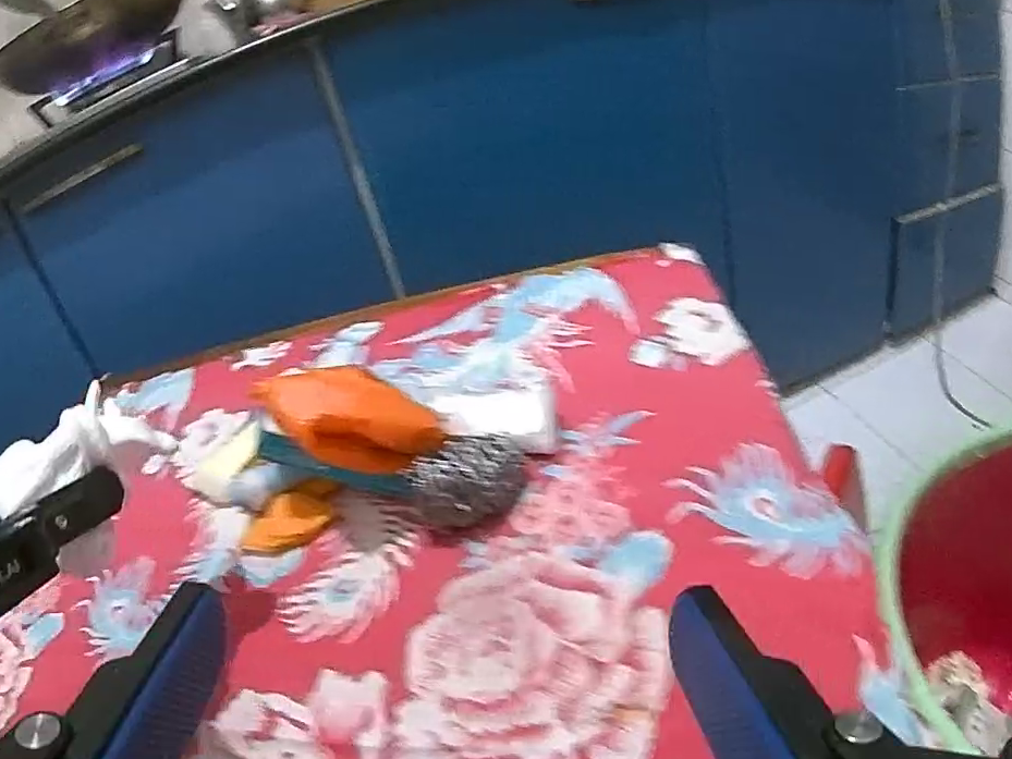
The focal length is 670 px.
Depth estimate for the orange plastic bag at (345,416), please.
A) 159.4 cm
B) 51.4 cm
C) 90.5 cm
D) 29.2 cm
D)
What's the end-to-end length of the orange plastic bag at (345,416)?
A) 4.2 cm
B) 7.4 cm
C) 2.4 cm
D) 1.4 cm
B)
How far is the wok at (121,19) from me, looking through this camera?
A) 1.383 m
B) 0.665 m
B)
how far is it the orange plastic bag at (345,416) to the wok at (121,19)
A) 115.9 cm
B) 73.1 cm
B)
